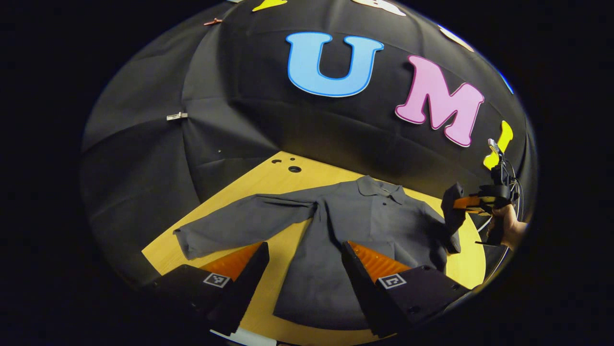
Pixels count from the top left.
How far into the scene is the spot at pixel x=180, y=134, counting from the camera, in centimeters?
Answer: ~50.0 centimeters.
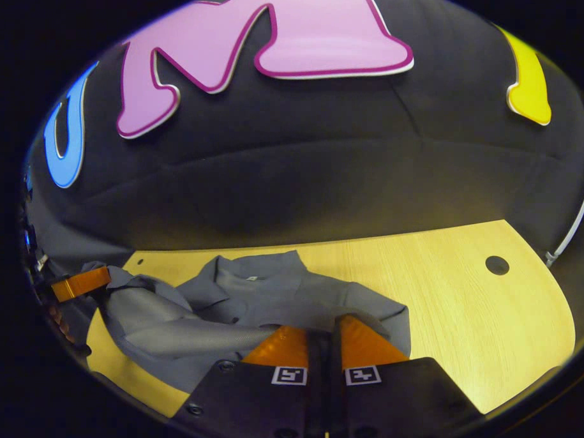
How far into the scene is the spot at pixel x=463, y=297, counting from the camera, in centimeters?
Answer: ~21.1 centimeters.
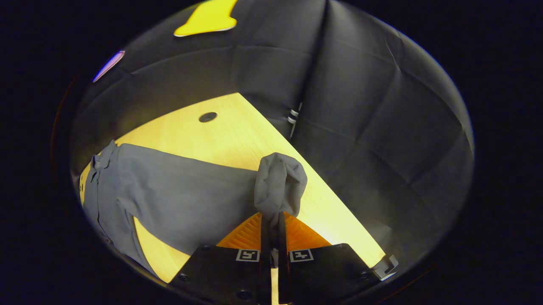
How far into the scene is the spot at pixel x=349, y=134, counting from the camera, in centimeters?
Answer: ~44.8 centimeters.
